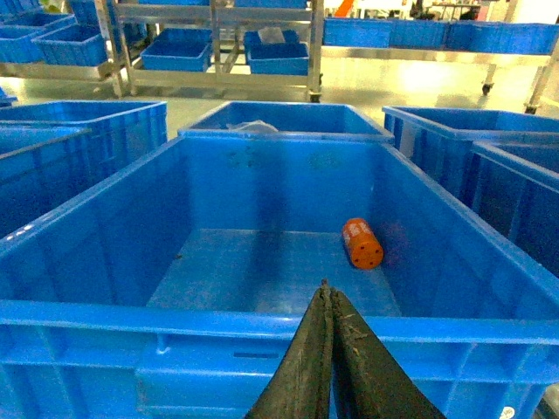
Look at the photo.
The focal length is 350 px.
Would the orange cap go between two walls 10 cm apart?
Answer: Yes.
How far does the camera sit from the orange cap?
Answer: About 48 cm.
